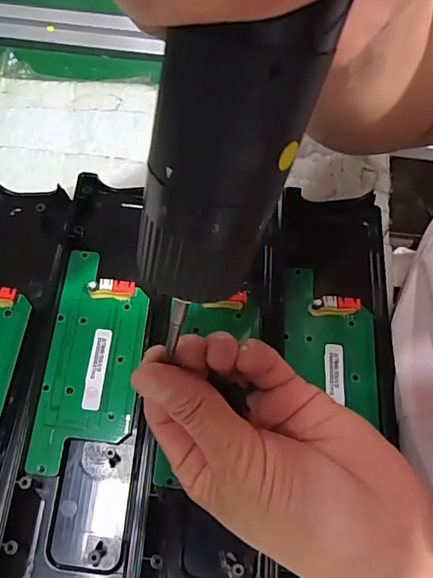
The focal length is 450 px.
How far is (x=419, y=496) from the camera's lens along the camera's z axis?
0.165 metres

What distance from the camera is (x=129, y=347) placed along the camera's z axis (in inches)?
10.32

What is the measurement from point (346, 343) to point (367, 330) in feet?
0.050

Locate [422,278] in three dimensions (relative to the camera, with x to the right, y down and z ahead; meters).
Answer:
(0.100, -0.003, 0.244)

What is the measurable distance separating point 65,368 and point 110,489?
0.241 feet

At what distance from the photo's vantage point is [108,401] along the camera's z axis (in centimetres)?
24.6

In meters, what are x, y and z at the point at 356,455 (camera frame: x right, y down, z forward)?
(0.051, 0.063, 0.170)

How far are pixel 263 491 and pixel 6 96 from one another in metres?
0.344

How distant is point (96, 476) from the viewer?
23.5 centimetres

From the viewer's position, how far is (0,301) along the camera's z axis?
0.262 meters

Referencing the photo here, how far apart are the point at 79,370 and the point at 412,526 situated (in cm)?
17.9

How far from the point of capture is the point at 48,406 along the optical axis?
0.785 ft

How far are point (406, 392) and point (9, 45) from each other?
1.318ft

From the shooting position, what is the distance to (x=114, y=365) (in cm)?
25.7

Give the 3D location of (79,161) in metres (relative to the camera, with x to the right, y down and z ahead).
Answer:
(-0.102, -0.090, 0.328)

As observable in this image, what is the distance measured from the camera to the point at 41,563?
0.209m

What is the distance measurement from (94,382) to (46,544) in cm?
8.9

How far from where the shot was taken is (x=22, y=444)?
0.230 m
